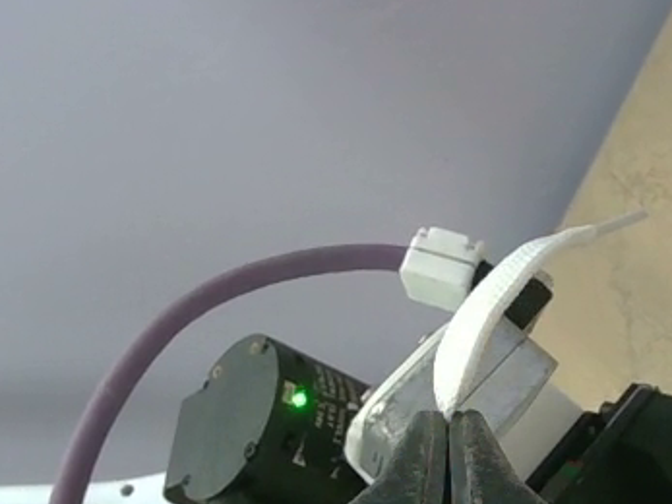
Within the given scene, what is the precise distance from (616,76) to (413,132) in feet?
0.57

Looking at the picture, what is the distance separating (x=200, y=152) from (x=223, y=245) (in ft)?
0.27

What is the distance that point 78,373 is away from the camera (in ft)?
2.54

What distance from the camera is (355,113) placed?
0.69 m

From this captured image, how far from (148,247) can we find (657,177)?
1.346ft

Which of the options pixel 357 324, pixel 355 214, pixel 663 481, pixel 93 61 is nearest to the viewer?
pixel 663 481

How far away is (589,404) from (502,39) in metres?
0.30

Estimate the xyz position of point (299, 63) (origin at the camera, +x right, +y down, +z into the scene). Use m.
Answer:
(-0.025, -0.142, 0.669)

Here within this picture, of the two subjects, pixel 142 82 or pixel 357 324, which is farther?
pixel 357 324

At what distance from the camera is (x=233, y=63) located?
2.186 feet

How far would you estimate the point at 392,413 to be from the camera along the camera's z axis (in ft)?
0.64

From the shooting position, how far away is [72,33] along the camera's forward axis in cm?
65.0

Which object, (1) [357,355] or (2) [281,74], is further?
(1) [357,355]

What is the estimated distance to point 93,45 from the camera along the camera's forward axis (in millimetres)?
655

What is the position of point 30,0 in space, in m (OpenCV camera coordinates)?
(-0.209, -0.172, 0.639)

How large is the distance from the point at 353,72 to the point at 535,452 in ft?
1.63

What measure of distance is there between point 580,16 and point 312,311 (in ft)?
1.10

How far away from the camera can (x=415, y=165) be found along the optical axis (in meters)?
0.71

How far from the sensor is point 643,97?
2.006 feet

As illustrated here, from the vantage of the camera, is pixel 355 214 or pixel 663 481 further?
pixel 355 214

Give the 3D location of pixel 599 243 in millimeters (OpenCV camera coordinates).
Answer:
(197, -7, 611)

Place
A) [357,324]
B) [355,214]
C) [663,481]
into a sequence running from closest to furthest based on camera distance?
1. [663,481]
2. [355,214]
3. [357,324]

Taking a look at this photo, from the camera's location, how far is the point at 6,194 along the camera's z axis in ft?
2.29
